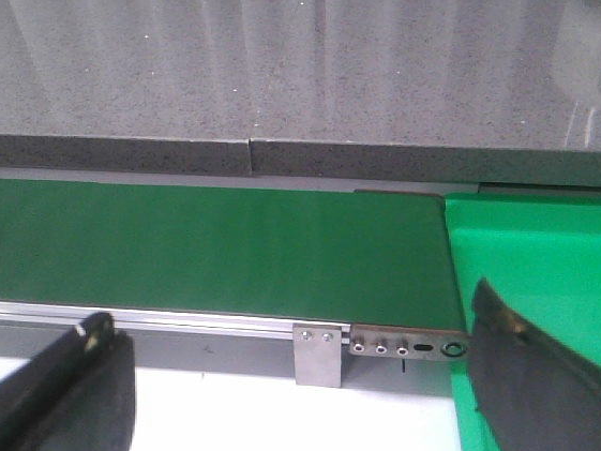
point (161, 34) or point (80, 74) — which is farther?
point (161, 34)

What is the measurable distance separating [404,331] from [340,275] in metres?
0.065

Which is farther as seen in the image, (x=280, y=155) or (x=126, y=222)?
(x=280, y=155)

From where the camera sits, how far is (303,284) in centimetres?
39.2

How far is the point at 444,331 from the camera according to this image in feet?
1.171

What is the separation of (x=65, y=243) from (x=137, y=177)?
13.0 cm

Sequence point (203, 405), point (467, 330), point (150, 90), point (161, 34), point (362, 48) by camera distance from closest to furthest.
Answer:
point (467, 330), point (203, 405), point (150, 90), point (362, 48), point (161, 34)

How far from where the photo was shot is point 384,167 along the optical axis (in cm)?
51.0

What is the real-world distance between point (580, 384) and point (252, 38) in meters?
0.711

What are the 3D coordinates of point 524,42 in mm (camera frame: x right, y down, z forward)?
(290, -238, 687)

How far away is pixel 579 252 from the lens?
0.512 metres

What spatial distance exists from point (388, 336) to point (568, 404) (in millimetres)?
283

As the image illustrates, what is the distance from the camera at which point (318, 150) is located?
1.657 ft

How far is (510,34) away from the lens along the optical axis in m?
0.710

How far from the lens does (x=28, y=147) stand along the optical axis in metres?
0.529

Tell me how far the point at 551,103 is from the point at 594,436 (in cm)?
54.5

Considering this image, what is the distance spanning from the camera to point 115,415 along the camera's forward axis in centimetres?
10.8

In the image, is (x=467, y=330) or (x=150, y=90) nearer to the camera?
(x=467, y=330)

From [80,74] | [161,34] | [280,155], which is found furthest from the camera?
[161,34]

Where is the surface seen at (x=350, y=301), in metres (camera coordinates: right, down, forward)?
(0.036, 0.054, 0.378)

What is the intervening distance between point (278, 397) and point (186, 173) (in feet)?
0.803

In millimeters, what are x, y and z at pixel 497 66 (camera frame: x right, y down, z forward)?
(233, -188, 627)

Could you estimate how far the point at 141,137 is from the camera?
51.3cm
